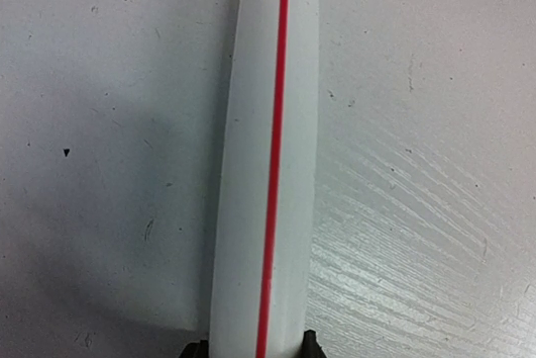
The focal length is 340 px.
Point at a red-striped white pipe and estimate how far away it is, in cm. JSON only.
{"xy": [271, 129], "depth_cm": 10.1}
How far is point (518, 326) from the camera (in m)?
0.103
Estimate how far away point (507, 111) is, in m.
0.115
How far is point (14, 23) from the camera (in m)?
0.106
